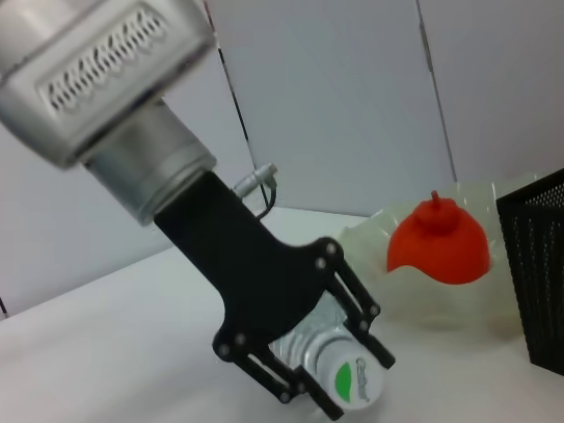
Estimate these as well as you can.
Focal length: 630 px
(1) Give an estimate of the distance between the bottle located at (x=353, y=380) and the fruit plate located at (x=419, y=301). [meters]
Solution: approx. 0.13 meters
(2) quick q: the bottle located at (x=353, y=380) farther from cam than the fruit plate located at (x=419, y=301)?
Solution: no
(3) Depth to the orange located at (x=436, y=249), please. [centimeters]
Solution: approx. 50 centimeters
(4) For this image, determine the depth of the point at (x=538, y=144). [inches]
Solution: approx. 21 inches
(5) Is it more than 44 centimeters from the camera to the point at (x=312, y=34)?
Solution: yes
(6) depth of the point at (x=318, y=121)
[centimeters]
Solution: approx. 80 centimeters
